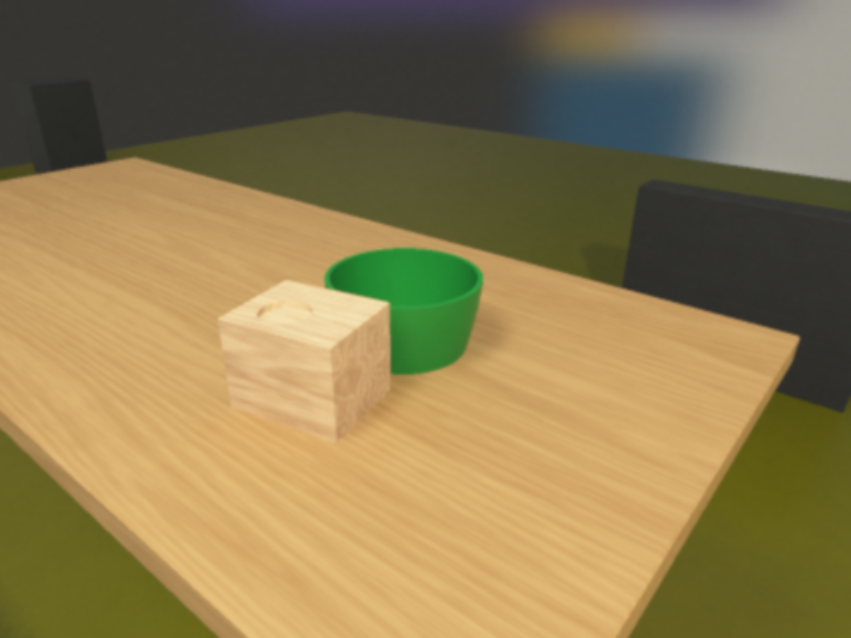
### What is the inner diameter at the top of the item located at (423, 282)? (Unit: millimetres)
130

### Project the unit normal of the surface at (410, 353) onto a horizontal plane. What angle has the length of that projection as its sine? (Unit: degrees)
78

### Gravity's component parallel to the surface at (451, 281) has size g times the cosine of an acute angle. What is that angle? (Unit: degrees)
9

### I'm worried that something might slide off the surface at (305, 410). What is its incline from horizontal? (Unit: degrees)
90

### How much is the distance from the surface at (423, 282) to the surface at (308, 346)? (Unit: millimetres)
221

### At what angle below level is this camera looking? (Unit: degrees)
26

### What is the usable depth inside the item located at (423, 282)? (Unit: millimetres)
63

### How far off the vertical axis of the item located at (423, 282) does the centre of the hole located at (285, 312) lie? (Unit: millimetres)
130

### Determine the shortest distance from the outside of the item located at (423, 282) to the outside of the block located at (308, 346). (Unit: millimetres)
6

